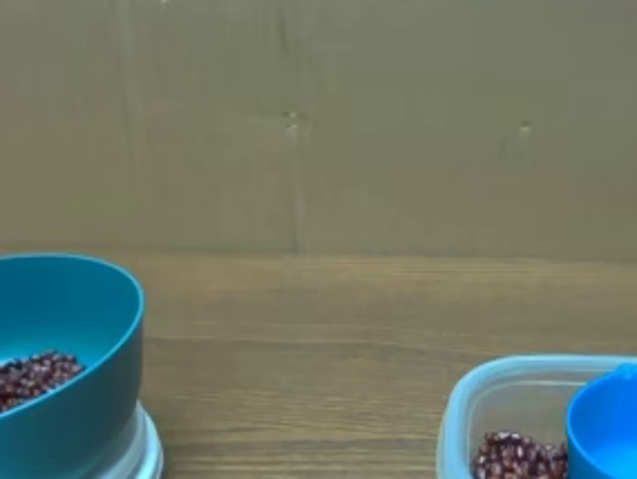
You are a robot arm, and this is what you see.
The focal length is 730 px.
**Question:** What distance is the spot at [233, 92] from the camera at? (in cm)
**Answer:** 61.8

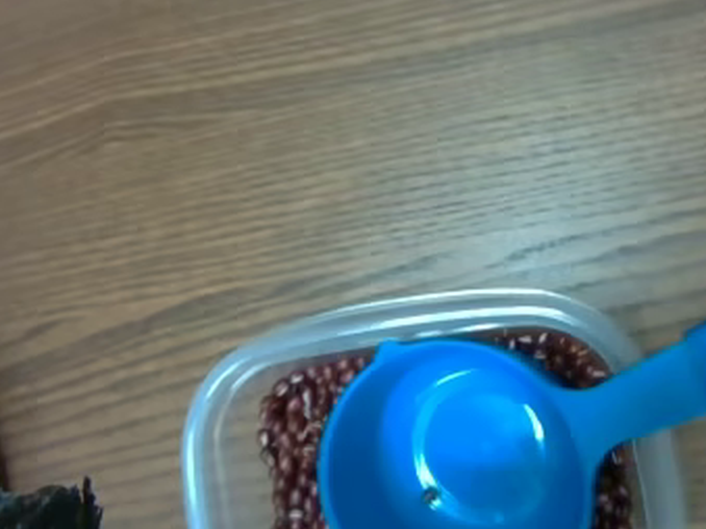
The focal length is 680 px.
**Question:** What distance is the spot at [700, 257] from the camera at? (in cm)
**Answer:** 25.0

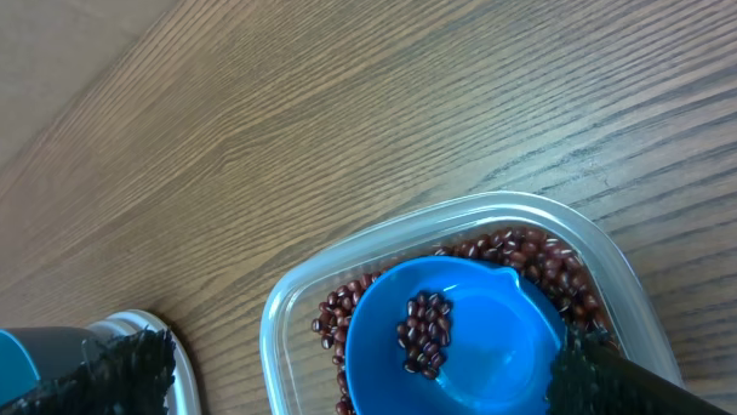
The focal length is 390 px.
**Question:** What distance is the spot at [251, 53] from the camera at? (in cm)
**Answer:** 30.6

